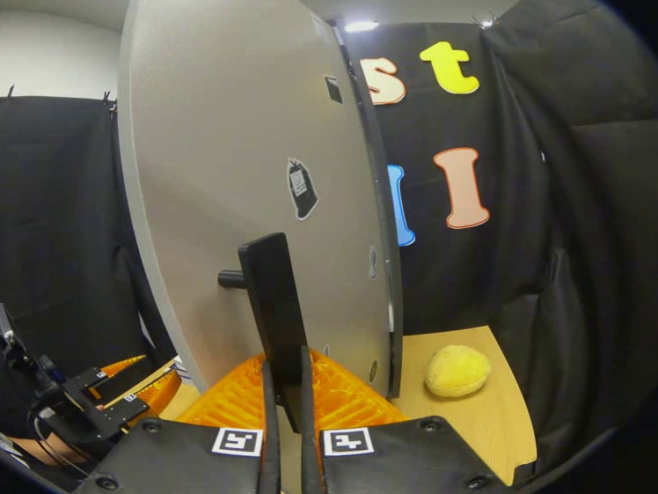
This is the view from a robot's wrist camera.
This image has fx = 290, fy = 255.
Is the spot at (81,226) less than 2 m out from the lens? Yes or no?
Answer:
Yes
Is the spot at (394,101) less than 0.36 m out from the lens? Yes or no?
Answer:
No
Is the spot at (336,122) less than 0.38 m out from the lens? Yes or no?
Answer:
Yes
Is the spot at (82,184) less than 0.4 m out from the lens? Yes or no?
Answer:
No
Is the spot at (497,92) less than 1.8 m out from the lens? Yes or no?
Answer:
Yes
Is the spot at (339,266) less than 0.5 m out from the lens? Yes or no?
Answer:
Yes
Could you work out the distance between the spot at (394,101) and the spot at (497,92)? No need to be exact.
Answer:
0.41 m
